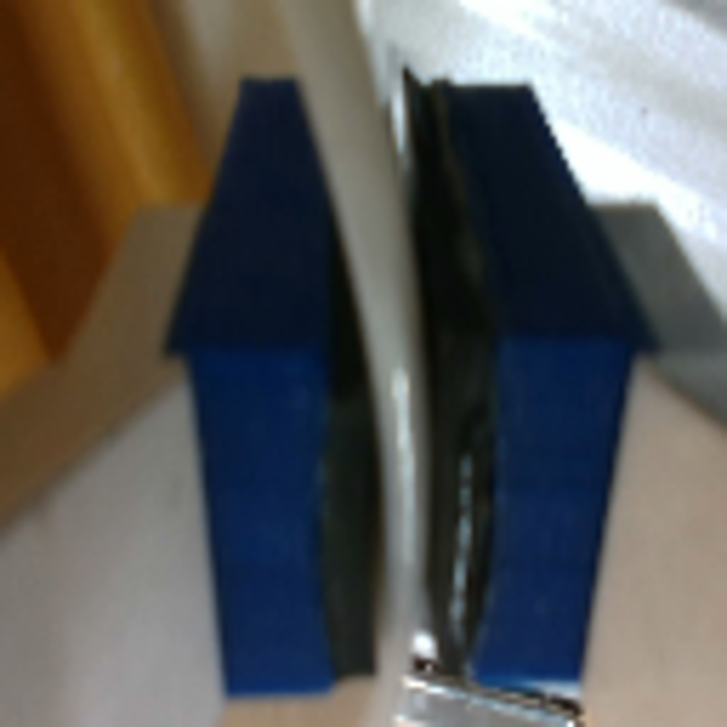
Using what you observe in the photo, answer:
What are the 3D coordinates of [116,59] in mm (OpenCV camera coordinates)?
(-63, -57, 179)

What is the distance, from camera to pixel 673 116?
0.644ft

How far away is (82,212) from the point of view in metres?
0.20

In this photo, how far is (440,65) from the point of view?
0.18 metres

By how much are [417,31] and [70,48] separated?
88 millimetres

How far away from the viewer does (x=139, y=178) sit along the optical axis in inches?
7.48

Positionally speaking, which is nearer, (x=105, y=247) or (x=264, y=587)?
(x=264, y=587)

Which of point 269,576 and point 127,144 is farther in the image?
point 127,144

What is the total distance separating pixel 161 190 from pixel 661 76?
0.451 feet

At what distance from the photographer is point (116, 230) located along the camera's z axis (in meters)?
0.20

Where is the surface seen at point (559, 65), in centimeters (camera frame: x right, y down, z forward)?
(5.2, -5.9, 18.9)

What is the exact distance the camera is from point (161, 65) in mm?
181

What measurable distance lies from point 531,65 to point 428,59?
28mm

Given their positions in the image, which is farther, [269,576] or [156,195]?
[156,195]

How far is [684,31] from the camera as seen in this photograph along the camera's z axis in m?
0.19

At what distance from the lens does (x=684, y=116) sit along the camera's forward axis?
0.645ft

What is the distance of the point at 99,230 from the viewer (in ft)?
0.65

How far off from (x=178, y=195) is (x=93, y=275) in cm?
3.2

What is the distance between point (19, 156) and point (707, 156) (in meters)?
0.19

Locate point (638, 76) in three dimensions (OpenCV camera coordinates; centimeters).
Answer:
(7.4, -5.8, 19.1)
